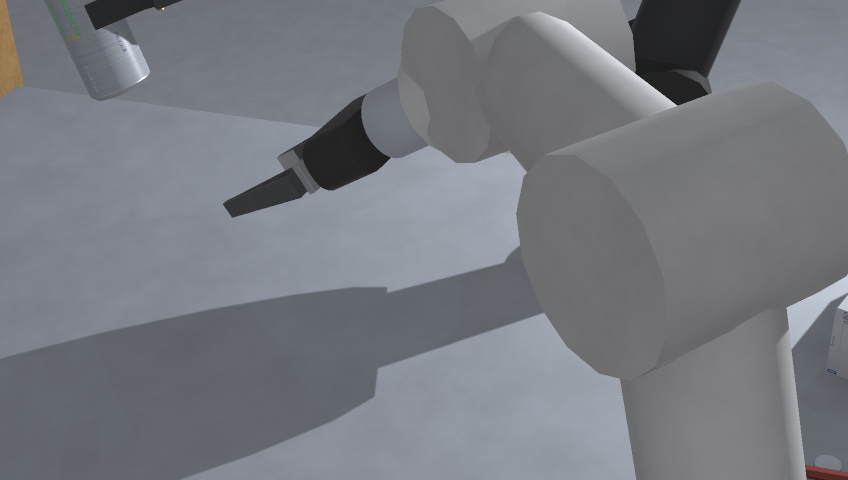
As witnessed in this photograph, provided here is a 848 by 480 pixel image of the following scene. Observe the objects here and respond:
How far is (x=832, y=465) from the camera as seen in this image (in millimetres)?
975

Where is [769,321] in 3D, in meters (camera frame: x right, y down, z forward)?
(0.149, 0.035, 0.593)

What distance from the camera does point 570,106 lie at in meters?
0.683

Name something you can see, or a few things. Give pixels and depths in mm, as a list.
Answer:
- coin (828, 462): 978 mm

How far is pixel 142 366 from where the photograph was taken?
1.096 meters

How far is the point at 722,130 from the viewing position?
1.904ft

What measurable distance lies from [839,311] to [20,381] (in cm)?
63.6

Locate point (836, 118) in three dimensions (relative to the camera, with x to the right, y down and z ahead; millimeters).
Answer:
(926, -273, 3082)

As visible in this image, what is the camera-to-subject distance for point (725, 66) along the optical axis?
3311 mm

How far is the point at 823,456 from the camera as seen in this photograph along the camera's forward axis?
3.226 ft

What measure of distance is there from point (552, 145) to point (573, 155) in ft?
0.368

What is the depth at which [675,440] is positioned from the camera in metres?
0.609

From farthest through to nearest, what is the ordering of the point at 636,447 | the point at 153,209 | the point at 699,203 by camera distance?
the point at 153,209
the point at 636,447
the point at 699,203

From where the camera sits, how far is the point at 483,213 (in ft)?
4.162

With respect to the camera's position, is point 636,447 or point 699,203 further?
point 636,447

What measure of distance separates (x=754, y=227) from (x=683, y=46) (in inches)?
20.44

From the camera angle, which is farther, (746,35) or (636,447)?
(746,35)

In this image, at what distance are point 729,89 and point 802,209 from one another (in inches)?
3.05
